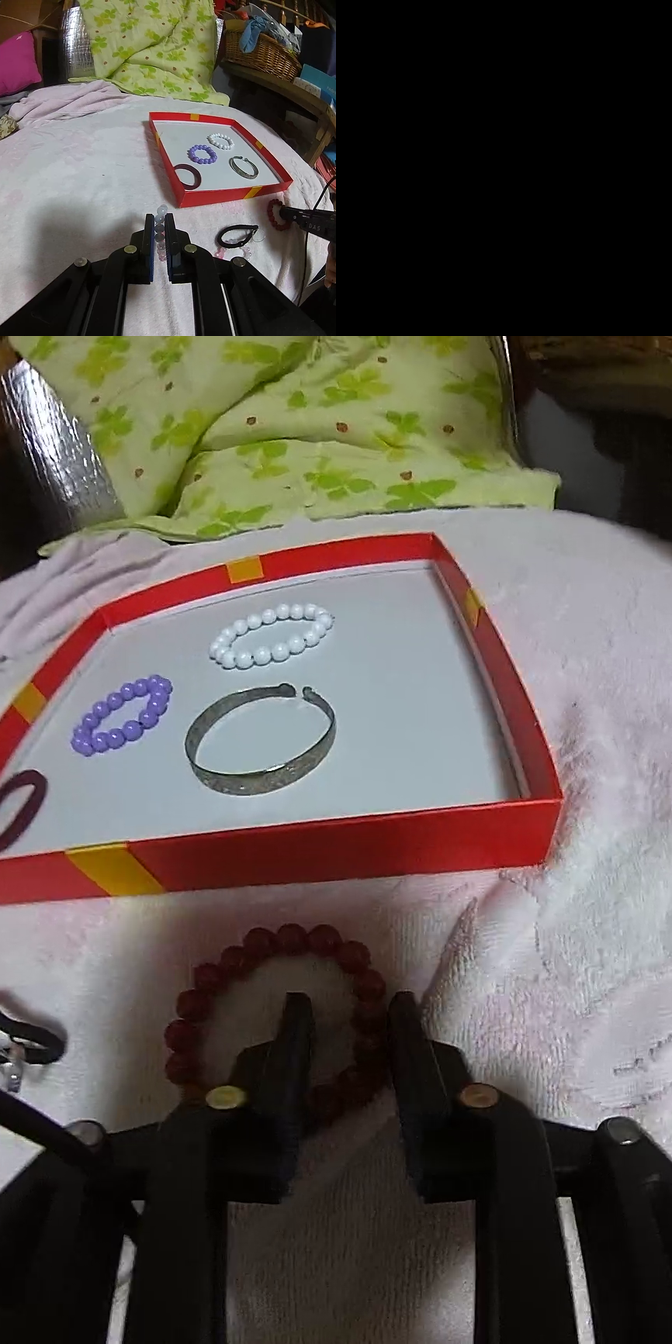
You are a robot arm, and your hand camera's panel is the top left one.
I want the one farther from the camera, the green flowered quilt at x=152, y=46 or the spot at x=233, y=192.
The green flowered quilt at x=152, y=46
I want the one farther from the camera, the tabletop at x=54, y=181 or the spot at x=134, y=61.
The spot at x=134, y=61
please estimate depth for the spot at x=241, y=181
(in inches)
10.4 inches
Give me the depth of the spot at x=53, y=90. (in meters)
0.453 meters
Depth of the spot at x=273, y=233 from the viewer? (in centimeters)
19.4 centimeters
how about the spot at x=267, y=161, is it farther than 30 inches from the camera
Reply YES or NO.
NO
